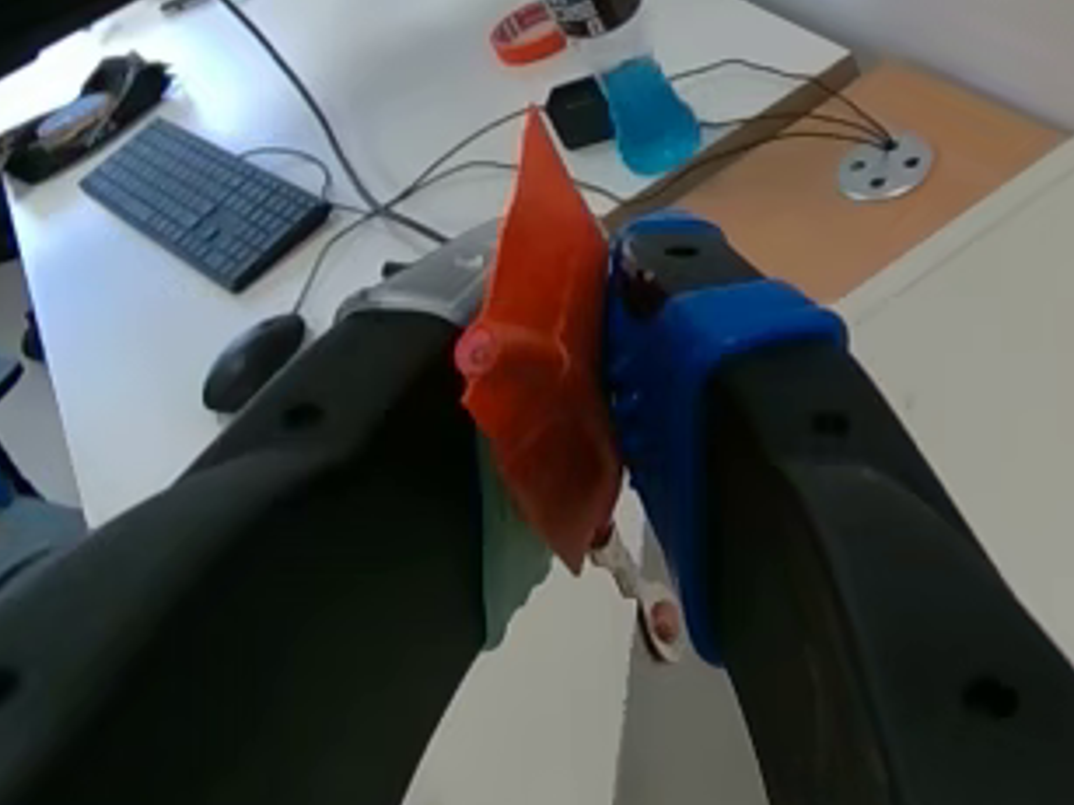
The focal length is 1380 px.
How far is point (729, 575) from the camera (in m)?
0.100
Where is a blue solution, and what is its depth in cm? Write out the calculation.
Location: (655, 127)
Edge pixels: (622, 66), (674, 169)
Size in the image = √((674 − 622)² + (169 − 66)²) = 115 px
True size ≈ 9.1 cm
Distance = focal length × true size ÷ size in the image = 1380 × 9.1 ÷ 115 = 109.2 cm
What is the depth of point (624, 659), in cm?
47.9
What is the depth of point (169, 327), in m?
1.161
